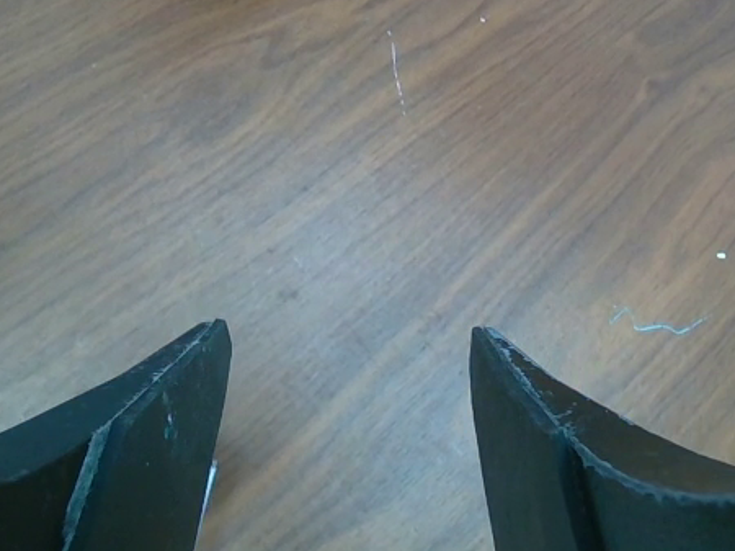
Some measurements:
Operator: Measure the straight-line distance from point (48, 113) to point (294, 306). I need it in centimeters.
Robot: ~13.2 centimeters
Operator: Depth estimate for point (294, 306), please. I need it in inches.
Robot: ~10.8 inches
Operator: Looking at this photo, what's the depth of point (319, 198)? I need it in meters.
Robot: ~0.285 meters
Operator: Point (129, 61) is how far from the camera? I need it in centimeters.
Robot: ~27.7 centimeters
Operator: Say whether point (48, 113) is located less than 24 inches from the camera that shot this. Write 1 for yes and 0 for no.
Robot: 1
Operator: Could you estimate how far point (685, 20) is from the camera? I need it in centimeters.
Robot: ~35.1 centimeters
